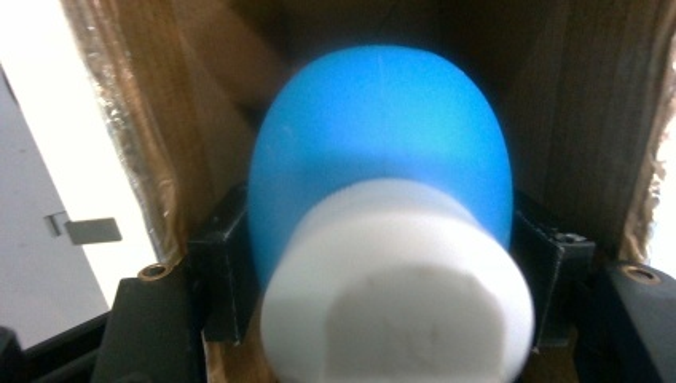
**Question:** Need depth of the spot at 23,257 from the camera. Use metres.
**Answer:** I'd say 1.099 m.

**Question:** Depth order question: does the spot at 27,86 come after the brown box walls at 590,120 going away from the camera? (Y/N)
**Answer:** Y

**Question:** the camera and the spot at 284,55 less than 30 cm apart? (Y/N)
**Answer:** Y

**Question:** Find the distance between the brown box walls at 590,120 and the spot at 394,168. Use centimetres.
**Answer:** It's about 4.7 cm.

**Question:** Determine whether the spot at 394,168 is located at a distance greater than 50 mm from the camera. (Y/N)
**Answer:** Y

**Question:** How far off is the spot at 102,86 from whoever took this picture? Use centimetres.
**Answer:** Somewhere near 6.2 cm.

